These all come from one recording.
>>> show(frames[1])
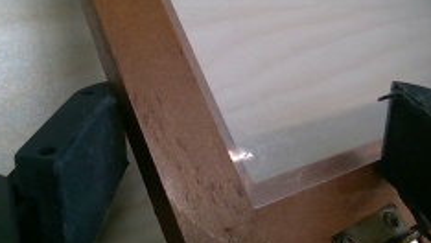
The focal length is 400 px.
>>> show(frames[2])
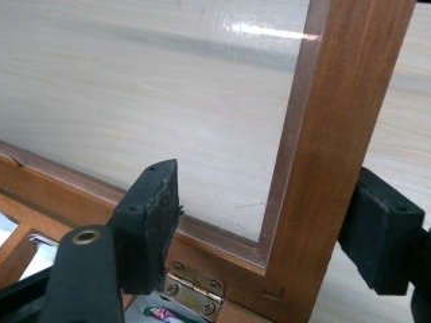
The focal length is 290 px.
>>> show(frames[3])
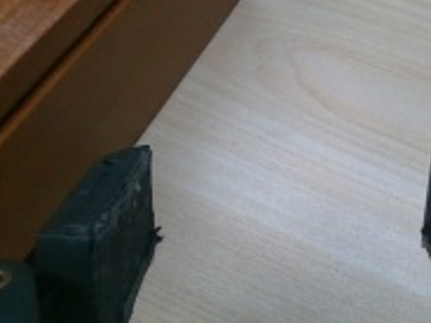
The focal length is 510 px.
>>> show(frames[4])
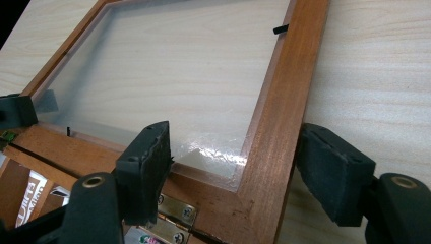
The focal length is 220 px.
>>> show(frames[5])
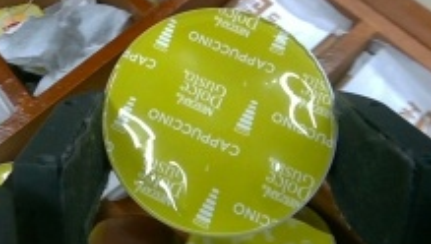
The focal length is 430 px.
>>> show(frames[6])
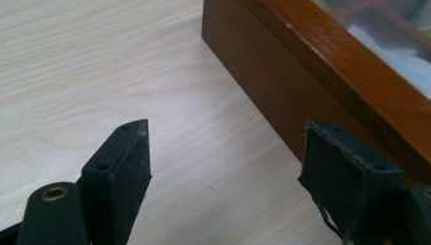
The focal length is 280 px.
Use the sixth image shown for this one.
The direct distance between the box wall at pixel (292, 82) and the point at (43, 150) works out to 13.2 cm.
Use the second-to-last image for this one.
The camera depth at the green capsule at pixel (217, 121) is 9.0 cm.
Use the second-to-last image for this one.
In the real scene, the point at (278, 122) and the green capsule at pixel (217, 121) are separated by 1.3 cm, point to point.
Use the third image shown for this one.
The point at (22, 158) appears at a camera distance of 11.8 cm.
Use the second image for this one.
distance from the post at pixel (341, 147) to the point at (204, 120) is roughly 17.0 cm
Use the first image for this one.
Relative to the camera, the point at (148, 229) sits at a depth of 11.6 cm.
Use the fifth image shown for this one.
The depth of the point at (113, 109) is 9.1 cm.
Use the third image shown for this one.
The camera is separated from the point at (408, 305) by 13.9 cm.
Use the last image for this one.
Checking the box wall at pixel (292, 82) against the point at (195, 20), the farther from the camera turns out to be the point at (195, 20).
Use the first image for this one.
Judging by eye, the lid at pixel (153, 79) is 7.5 cm from the camera.
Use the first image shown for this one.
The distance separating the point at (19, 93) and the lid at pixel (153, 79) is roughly 5.4 cm.
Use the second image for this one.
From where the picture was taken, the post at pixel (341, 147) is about 6.7 cm away.
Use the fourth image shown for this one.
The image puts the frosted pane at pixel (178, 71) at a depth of 18.9 cm.
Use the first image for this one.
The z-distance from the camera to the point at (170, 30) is 8.1 cm.
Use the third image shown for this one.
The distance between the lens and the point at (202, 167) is 16.6 cm.
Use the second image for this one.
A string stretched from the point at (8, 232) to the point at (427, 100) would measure 28.2 cm.
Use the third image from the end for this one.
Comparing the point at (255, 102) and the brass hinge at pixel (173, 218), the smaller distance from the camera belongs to the brass hinge at pixel (173, 218).
